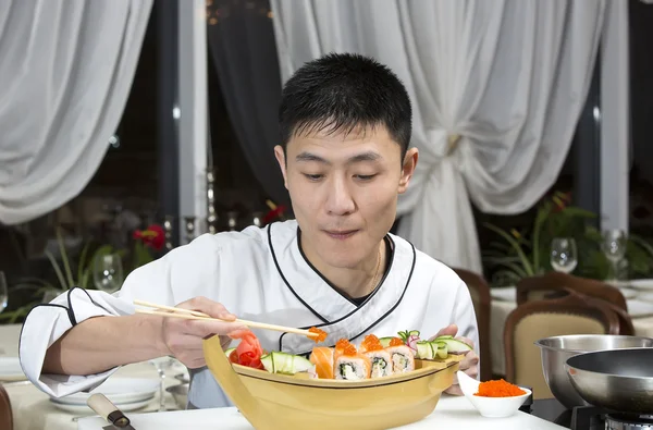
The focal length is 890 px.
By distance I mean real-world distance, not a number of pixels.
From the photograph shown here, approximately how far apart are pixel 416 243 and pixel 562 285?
1421 mm

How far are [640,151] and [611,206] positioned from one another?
41 centimetres

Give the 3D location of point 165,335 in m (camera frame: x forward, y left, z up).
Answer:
(1.38, 0.25, -0.19)

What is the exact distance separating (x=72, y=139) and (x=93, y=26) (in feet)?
1.79

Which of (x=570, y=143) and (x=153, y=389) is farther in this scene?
(x=570, y=143)

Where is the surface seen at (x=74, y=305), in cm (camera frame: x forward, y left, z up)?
(152, 43, -15)

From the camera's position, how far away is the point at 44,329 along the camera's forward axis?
4.83 ft

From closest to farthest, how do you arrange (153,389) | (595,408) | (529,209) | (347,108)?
(595,408) → (347,108) → (153,389) → (529,209)

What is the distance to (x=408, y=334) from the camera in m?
1.36

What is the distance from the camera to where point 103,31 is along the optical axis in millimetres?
4180

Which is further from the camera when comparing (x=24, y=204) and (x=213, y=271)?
(x=24, y=204)

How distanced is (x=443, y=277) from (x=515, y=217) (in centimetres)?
353

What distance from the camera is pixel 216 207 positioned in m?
4.62

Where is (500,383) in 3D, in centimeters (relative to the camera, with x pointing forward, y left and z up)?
(132, -26, -25)

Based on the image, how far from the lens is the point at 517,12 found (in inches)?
207

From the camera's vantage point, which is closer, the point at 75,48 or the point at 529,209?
the point at 75,48

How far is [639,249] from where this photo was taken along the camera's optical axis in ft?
17.1

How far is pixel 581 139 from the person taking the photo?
5.70 metres

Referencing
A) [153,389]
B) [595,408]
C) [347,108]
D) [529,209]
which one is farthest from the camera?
[529,209]

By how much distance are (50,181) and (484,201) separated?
2.36 m

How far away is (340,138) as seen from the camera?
5.06ft

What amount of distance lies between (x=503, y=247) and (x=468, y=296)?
3.43m

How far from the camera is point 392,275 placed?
5.88 ft
